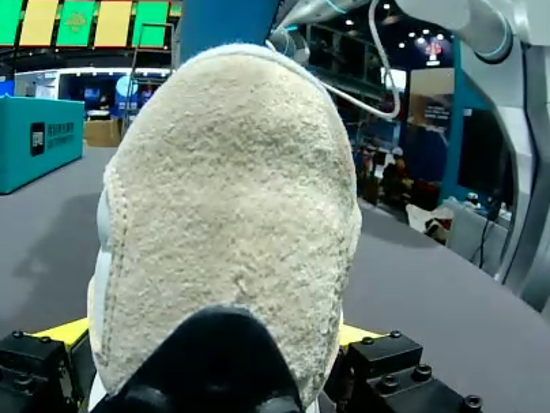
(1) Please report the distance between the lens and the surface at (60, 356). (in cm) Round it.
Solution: Approximately 6 cm.
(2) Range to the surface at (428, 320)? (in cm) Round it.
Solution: Approximately 19 cm.
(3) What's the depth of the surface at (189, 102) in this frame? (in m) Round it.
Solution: Approximately 0.06 m.
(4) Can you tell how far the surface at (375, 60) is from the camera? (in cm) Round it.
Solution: Approximately 252 cm.
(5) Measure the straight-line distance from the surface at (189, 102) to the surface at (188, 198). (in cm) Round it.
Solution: Approximately 2 cm.
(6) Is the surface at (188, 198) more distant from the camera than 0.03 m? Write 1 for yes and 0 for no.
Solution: 1
